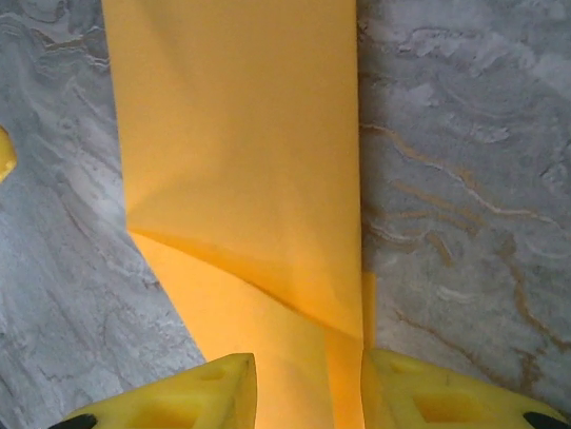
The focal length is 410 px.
What is the true 3D distance from the folded sheet near [240, 142] to the spot at pixel [47, 40]?
=> 12.6 cm
Is the spot at pixel [47, 40] at a shallower depth than the spot at pixel [261, 338]?
=> no
If I drew a straight line from the spot at pixel [261, 338] to the spot at pixel [320, 78], how long would it be?
=> 7.9 cm
Is the spot at pixel [320, 78] less than 4 cm out from the lens?
=> no
Checking: how far is the spot at pixel [129, 312] from the spot at pixel [247, 346]?
=> 7.2 cm
